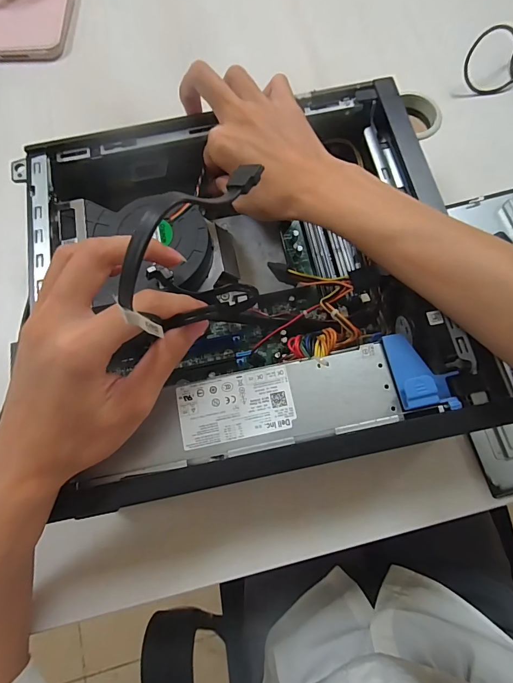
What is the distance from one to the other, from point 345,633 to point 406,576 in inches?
4.47

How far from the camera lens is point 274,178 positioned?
0.261 m

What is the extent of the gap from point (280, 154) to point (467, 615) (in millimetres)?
525

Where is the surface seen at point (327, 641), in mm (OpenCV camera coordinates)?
(81, 340, 417)

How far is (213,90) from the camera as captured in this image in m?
0.267

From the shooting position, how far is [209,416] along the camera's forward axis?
0.249 m

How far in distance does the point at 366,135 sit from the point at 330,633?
0.528 meters

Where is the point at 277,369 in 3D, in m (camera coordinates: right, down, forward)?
(0.015, 0.019, 0.254)

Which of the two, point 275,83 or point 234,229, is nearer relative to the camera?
point 275,83

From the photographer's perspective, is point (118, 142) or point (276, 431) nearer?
point (276, 431)

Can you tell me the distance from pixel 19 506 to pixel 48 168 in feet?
0.828

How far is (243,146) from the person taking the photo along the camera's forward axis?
26.1cm

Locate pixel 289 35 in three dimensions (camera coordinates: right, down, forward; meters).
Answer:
(0.041, -0.383, 0.447)

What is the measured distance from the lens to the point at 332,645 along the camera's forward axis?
413mm

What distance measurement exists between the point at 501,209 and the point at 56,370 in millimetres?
420

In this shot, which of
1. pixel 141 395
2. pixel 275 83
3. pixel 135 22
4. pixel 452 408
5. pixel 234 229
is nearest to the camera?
pixel 141 395

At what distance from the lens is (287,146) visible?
26.1 cm

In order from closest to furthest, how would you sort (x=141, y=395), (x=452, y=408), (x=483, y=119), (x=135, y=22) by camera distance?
(x=141, y=395)
(x=452, y=408)
(x=483, y=119)
(x=135, y=22)

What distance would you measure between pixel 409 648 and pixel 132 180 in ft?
1.815

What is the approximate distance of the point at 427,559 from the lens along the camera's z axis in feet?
1.579

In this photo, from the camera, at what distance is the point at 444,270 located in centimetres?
20.9

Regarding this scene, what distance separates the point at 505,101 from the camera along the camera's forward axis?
403mm
